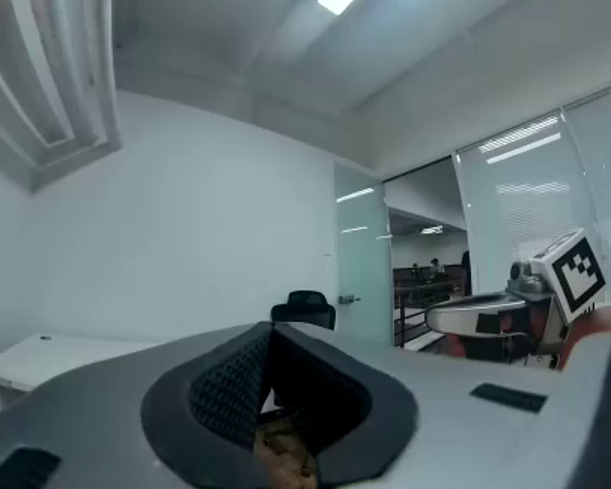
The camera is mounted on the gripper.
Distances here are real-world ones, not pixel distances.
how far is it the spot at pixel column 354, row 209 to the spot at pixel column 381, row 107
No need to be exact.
Measured in 3D, the distance from the spot at pixel column 354, row 209 to the spot at pixel column 381, row 107 is 142cm.

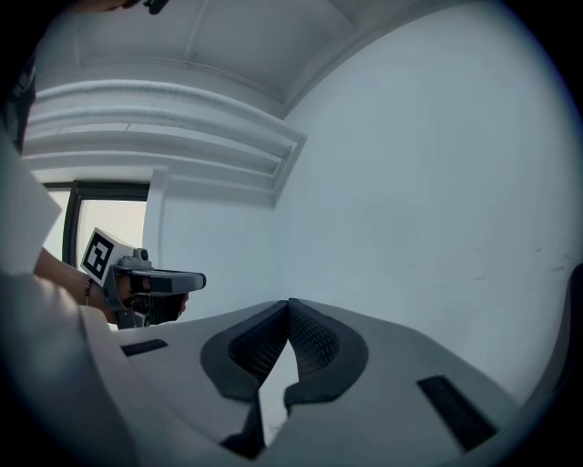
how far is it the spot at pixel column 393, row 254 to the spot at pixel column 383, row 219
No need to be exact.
Measured in 3D, the distance from the spot at pixel column 393, row 254 to the spot at pixel column 383, row 219 is 16cm.

